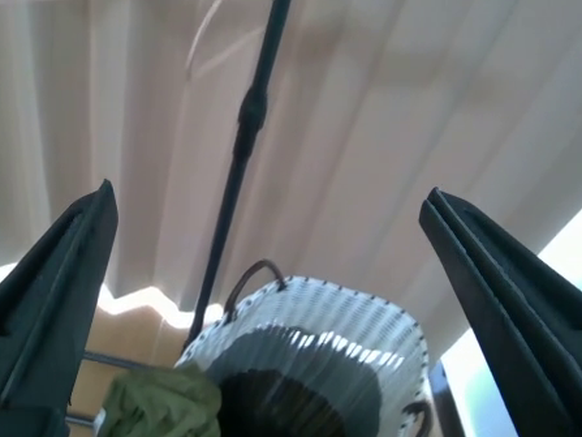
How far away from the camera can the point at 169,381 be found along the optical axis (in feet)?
1.776

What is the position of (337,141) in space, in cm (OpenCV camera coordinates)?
(9.5, -15.9, 90.6)

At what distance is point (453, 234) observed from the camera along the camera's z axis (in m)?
0.179

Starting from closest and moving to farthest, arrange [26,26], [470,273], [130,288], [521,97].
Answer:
[470,273] < [26,26] < [521,97] < [130,288]

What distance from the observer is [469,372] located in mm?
1092

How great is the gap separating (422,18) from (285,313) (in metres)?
0.598

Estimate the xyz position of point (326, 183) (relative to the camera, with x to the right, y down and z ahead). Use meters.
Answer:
(0.076, -0.078, 0.971)

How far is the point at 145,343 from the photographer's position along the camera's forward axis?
1024mm

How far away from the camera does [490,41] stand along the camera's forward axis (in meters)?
0.805

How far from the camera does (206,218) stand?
998 millimetres

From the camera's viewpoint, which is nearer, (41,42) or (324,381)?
(41,42)

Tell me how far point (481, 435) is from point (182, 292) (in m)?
0.785

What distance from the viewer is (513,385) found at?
0.133 metres

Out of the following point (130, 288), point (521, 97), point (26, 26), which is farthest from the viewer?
point (130, 288)

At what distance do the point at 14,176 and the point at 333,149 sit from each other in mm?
698

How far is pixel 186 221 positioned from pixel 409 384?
0.583 m

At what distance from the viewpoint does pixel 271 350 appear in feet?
3.073

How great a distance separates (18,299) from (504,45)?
0.895 metres

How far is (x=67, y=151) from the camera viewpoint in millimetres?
838

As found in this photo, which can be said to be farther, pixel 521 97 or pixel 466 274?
pixel 521 97

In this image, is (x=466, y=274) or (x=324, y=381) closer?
(x=466, y=274)

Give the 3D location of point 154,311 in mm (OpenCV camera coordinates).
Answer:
(-361, 244, 1096)

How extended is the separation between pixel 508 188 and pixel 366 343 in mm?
443
